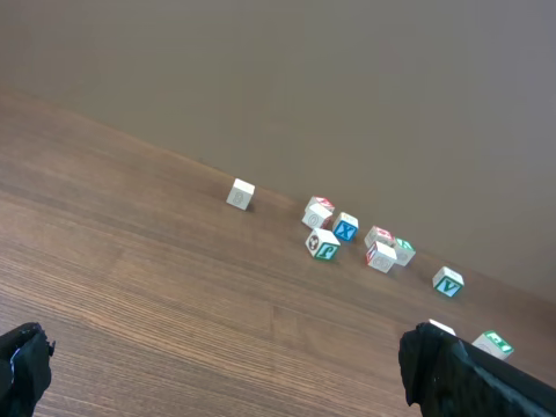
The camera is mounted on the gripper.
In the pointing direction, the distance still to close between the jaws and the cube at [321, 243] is 35.8 cm.
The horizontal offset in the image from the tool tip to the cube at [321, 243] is 11.7 cm right.
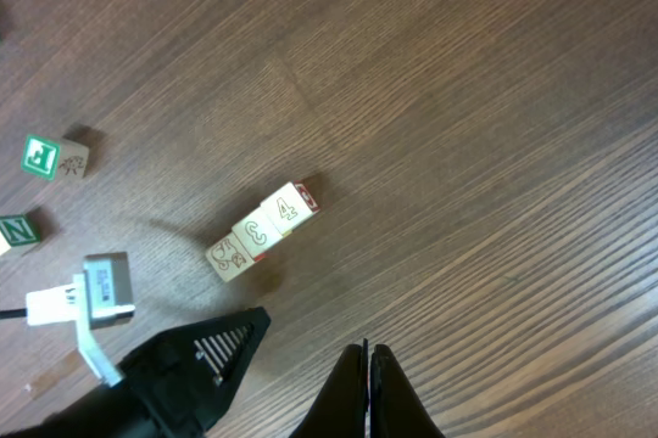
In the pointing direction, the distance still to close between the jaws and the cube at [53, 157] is 22.9 cm.
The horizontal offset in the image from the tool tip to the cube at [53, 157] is 25.2 cm left.
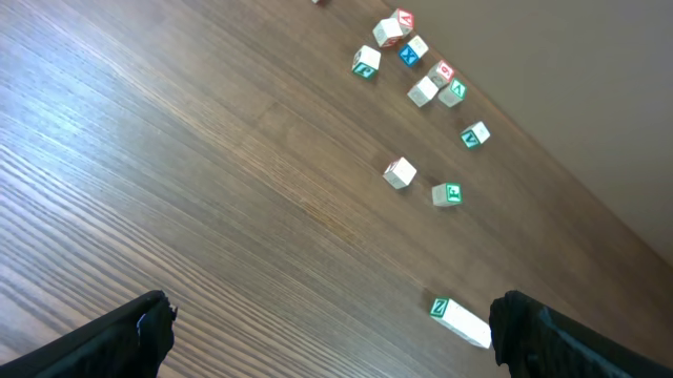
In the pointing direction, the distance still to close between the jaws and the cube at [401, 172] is 37.2 cm.
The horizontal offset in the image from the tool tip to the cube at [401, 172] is 8.8 cm right.
